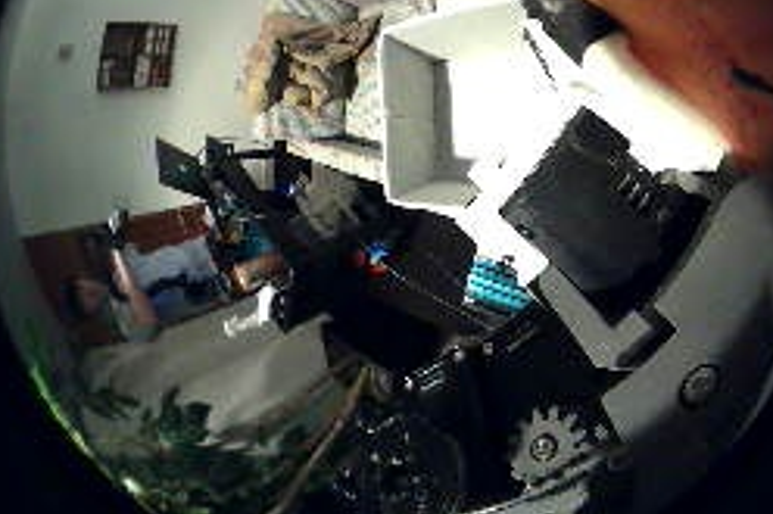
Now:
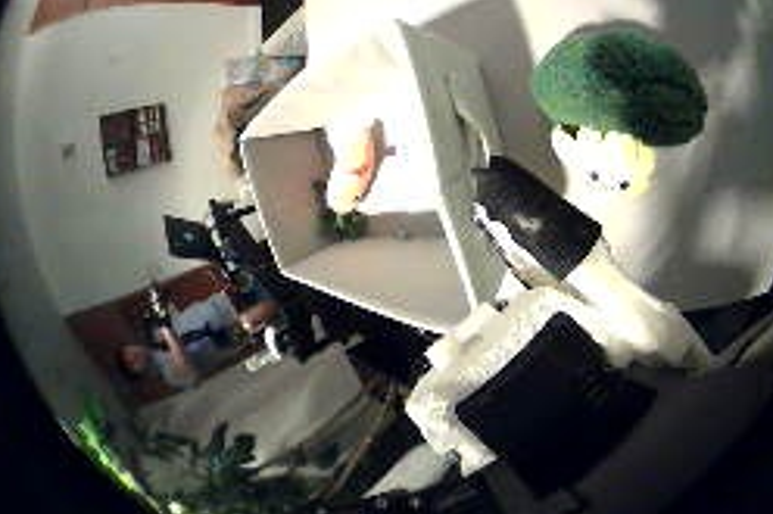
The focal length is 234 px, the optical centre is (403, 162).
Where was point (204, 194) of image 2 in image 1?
[200, 129]
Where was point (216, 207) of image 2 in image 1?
[214, 144]
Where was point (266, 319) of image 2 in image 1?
[268, 275]
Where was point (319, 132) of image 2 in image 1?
[437, 65]
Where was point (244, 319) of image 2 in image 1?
[240, 271]
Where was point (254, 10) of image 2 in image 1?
out of view
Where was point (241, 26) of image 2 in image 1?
out of view
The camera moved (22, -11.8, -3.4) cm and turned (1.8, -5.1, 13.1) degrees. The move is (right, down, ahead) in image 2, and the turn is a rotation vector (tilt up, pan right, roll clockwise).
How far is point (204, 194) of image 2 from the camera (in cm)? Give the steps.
Same point in image 1: (200, 129)
Lens distortion: too large to triangulate
Depth by eye: about 192.0 cm
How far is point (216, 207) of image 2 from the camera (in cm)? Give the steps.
Same point in image 1: (214, 144)
Lens distortion: too large to triangulate
Depth by eye: about 119.3 cm
